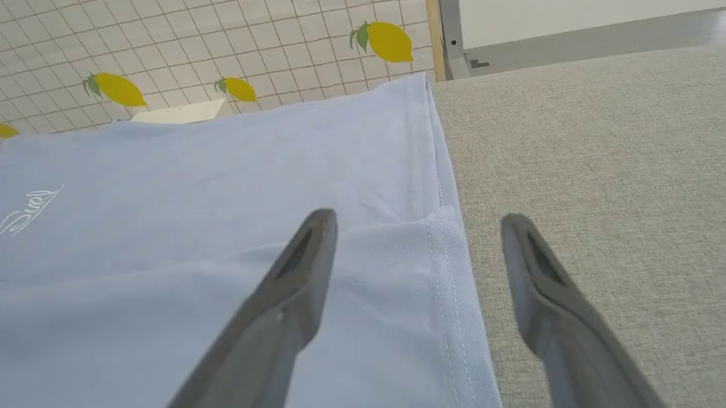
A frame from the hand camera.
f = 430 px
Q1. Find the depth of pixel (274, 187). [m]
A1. approx. 0.303 m

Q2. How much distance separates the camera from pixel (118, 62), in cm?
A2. approx. 91.6 cm

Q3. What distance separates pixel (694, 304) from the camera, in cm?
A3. approx. 17.6 cm

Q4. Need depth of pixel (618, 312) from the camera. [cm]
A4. approx. 18.1 cm

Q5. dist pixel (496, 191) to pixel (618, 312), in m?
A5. approx. 0.096 m

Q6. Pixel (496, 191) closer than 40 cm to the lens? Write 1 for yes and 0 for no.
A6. 1

